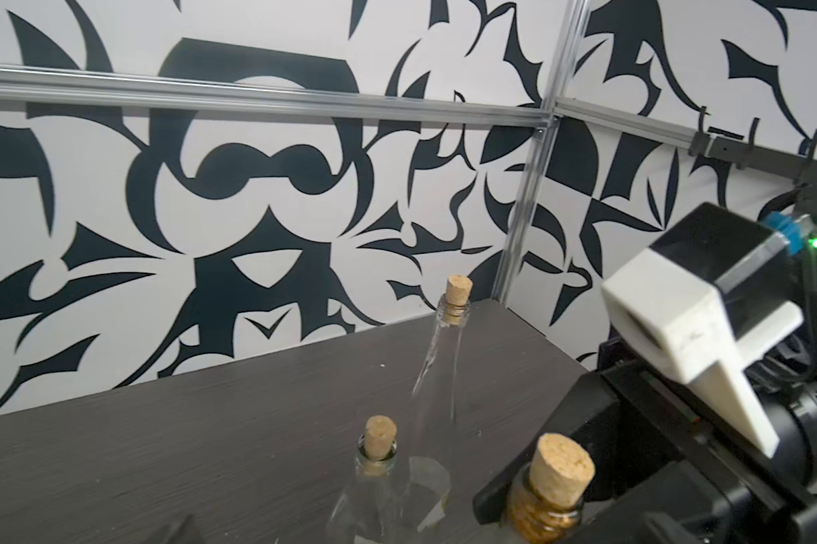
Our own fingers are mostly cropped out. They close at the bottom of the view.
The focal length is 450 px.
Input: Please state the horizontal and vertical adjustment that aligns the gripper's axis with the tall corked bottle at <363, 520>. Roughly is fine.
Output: left by 3 cm and down by 21 cm
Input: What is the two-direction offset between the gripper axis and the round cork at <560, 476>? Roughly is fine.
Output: right by 6 cm and down by 4 cm
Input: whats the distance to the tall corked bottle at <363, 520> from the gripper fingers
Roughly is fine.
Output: about 26 cm
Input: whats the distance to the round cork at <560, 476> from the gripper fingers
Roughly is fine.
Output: about 9 cm
